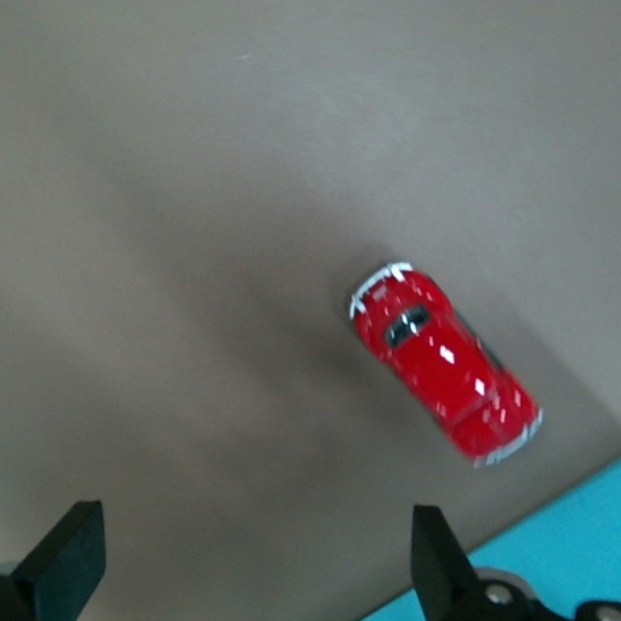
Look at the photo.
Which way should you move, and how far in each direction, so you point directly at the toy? Right 7.7 cm, up 3.5 cm
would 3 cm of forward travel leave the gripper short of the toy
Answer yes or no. Yes
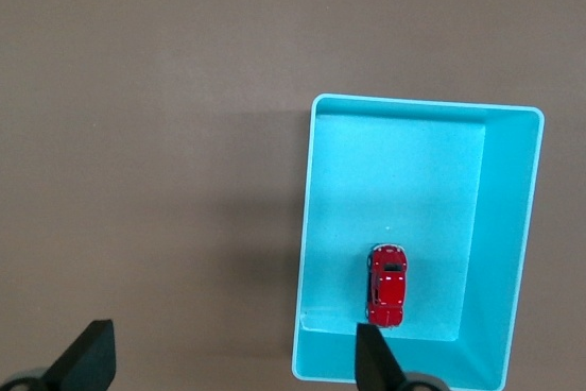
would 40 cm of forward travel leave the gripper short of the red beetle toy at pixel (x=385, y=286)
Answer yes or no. No
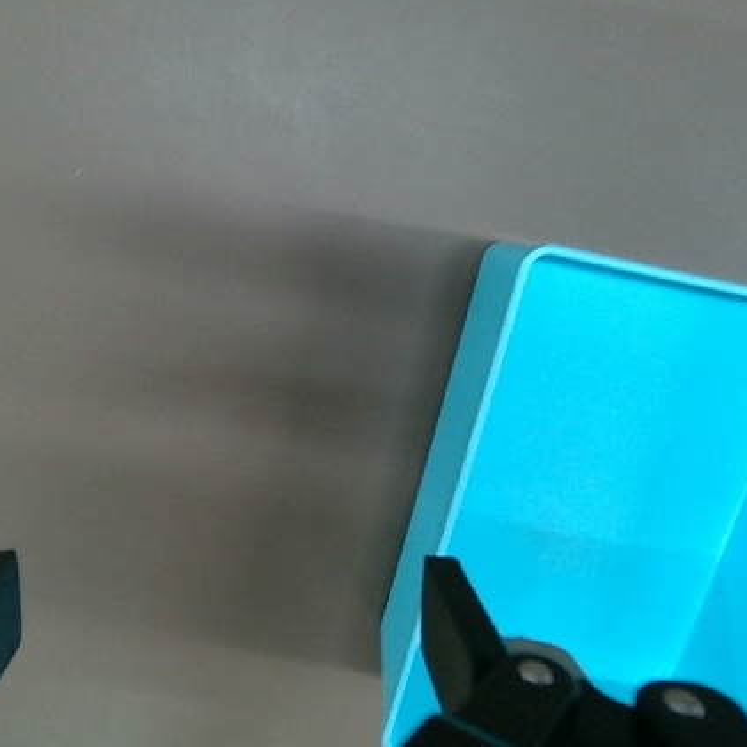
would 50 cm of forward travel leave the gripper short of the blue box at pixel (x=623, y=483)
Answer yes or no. No
